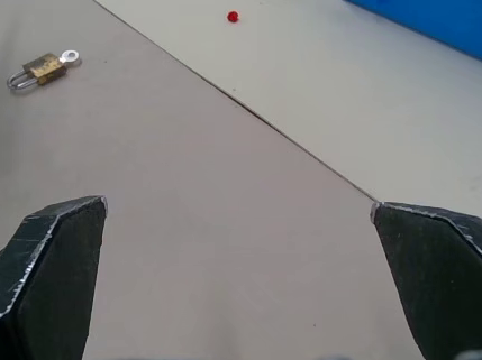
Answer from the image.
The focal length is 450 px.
(1) So how long's the padlock?
Solution: around 6 cm
(2) What is the depth value of the padlock?
Solution: around 33 cm
